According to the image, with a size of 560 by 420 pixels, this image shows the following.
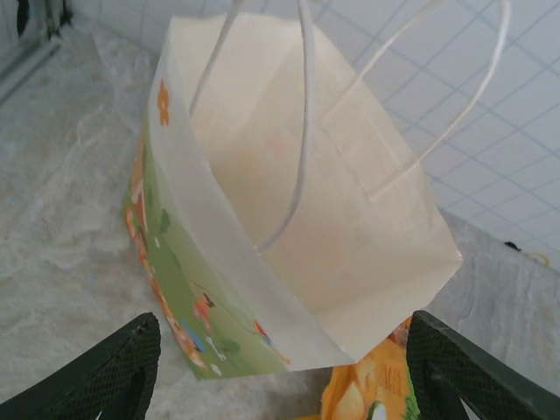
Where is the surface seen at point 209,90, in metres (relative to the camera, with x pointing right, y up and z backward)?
(-0.055, 0.096, -0.272)

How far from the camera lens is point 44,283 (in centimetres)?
33.6

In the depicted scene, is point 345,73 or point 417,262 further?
point 345,73

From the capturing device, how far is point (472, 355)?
0.07 meters

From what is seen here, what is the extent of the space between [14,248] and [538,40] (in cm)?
63.4

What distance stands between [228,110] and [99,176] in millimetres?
199

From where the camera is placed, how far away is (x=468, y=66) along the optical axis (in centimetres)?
45.7

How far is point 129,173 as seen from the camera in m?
0.42

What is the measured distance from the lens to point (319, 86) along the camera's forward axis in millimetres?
266

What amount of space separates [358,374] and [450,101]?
1.321 ft

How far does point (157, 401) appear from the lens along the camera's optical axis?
335 millimetres

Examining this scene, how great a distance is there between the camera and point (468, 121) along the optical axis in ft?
1.72

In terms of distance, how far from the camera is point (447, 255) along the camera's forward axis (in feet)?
0.71

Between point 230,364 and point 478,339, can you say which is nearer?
point 230,364

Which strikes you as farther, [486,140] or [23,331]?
[486,140]

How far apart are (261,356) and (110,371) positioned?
0.15 meters

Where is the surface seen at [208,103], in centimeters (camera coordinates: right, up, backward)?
(-5.9, 9.0, -28.7)

